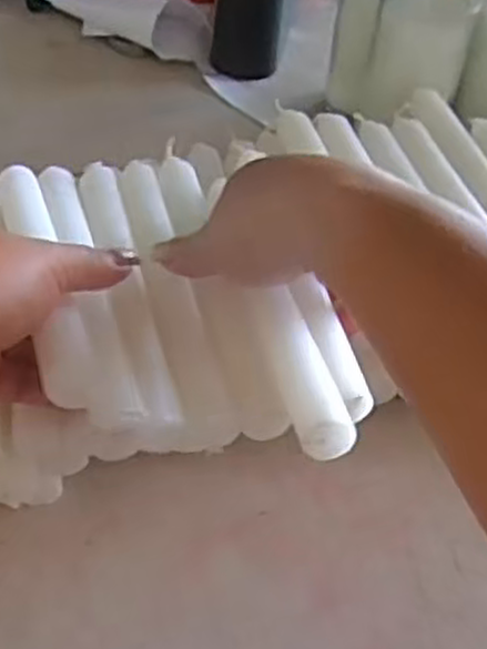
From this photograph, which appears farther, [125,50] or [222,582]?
[125,50]

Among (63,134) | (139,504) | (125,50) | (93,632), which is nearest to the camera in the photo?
(93,632)

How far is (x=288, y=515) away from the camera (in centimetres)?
40.2

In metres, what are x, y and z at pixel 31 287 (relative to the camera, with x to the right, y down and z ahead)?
(-0.082, -0.014, 0.321)

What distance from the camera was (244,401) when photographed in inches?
14.43

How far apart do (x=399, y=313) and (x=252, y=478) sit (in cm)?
16.0

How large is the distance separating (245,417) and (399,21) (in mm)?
372

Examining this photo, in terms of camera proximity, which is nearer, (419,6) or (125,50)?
(419,6)

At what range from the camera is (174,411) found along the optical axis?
1.151 ft

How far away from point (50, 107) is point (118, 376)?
452mm

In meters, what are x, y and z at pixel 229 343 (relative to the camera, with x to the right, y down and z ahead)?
(-0.007, 0.009, 0.388)

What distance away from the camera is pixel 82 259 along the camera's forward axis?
1.151 ft

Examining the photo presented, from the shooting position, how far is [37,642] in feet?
1.14

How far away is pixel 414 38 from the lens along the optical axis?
0.62m

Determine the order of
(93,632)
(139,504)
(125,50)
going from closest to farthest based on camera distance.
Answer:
(93,632), (139,504), (125,50)

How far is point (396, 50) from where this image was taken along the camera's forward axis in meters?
0.62

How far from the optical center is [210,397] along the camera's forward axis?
1.197ft

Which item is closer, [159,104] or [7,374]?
[7,374]

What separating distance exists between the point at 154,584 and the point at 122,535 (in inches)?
1.20

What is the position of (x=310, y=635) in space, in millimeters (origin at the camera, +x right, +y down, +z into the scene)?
(30, 139, 361)

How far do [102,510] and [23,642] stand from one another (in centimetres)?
7.6

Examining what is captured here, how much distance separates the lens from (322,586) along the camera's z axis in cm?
37.8
